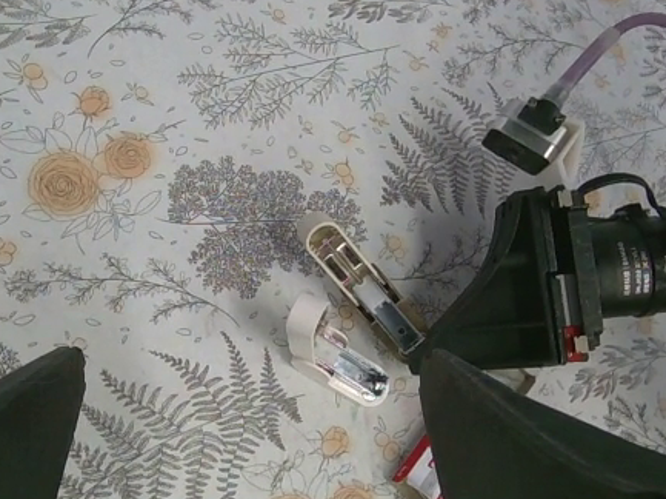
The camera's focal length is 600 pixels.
How far forward of the tool tip is the stapler at 351,373, along the tool axis, in cm?
Approximately 10.7 centimetres
L/R offset to the stapler at 351,373 from the tips, in cm?
5.7 centimetres right
